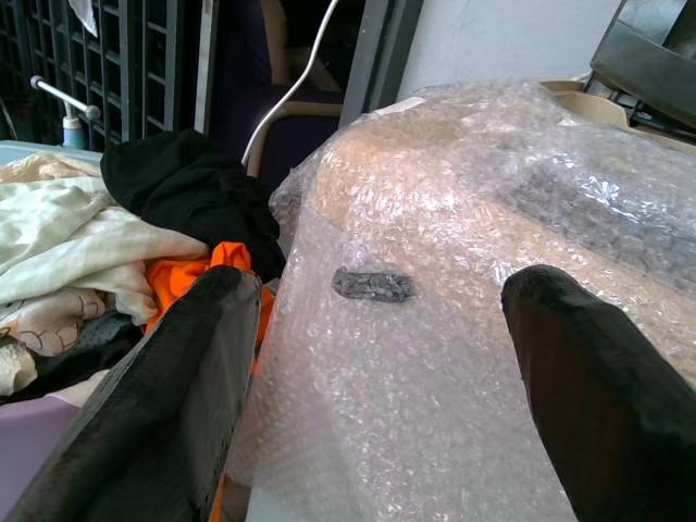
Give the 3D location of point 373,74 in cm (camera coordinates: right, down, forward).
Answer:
(3.9, -32.8, 79.3)

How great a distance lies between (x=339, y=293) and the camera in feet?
0.907

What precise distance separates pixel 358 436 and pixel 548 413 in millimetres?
209

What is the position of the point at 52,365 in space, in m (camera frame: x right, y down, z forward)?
(-0.232, 0.086, 0.336)

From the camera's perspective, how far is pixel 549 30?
64.4cm

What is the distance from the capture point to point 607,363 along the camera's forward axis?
64 millimetres

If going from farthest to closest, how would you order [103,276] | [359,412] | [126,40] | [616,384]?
[126,40] → [103,276] → [359,412] → [616,384]

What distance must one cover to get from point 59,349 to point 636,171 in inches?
15.98

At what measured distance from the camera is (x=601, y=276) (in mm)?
187

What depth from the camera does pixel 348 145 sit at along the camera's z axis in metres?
0.278

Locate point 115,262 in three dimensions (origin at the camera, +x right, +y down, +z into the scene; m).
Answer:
(-0.193, 0.006, 0.356)

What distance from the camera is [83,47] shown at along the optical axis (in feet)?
4.554

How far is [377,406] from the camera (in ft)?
0.854

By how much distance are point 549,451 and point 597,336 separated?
0.028 metres

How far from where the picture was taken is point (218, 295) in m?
0.079

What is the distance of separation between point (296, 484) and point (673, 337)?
25.9cm

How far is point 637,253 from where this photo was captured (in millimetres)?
190

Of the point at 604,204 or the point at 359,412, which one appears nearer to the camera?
the point at 604,204

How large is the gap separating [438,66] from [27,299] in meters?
0.688

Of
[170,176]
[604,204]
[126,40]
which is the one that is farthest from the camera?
[126,40]

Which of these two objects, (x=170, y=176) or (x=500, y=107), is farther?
(x=170, y=176)

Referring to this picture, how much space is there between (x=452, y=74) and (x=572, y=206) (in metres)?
0.613

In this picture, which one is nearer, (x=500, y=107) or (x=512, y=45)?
(x=500, y=107)
